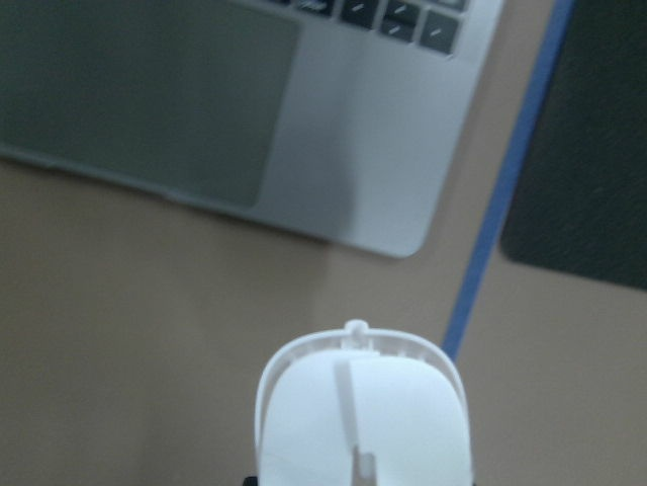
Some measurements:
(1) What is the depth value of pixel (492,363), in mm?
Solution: 260 mm
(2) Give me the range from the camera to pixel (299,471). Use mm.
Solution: 122 mm
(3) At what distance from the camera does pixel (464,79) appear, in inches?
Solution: 9.0 in
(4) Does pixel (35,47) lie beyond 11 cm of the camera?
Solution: Yes
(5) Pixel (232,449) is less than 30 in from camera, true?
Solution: Yes
